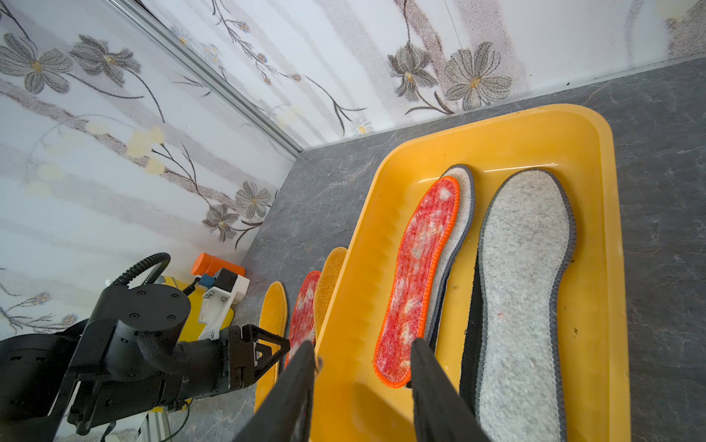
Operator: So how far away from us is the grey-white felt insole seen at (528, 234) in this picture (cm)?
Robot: 24.9 centimeters
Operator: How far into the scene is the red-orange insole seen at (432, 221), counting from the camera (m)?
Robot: 0.316 meters
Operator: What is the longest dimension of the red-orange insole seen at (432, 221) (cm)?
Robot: 24.0 centimeters
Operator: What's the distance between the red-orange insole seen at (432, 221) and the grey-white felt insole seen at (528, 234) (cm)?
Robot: 10.1 centimeters
